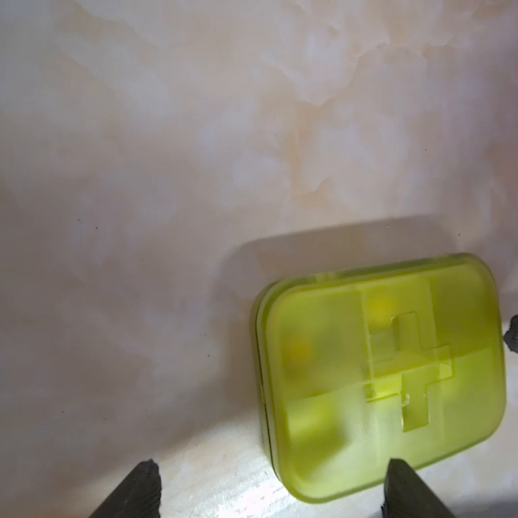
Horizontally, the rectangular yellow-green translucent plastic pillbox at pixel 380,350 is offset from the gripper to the right.
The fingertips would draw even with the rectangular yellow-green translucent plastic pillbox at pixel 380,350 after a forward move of 1.4 in.
